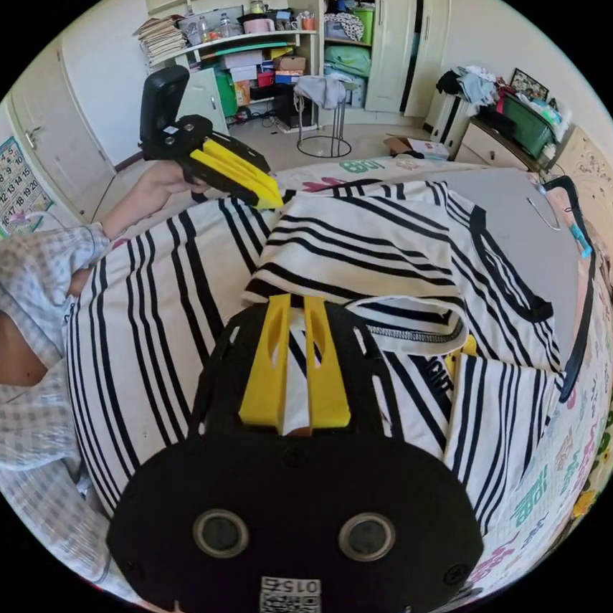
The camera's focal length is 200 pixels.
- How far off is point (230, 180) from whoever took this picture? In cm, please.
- About 16.8 cm from the camera.
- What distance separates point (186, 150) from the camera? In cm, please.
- It's about 13.8 cm away.
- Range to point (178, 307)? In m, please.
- Depth: 0.195 m.
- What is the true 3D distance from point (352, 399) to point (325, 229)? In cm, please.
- ~20.3 cm
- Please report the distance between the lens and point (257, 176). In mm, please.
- It's 182 mm away.
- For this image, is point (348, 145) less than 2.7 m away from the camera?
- yes
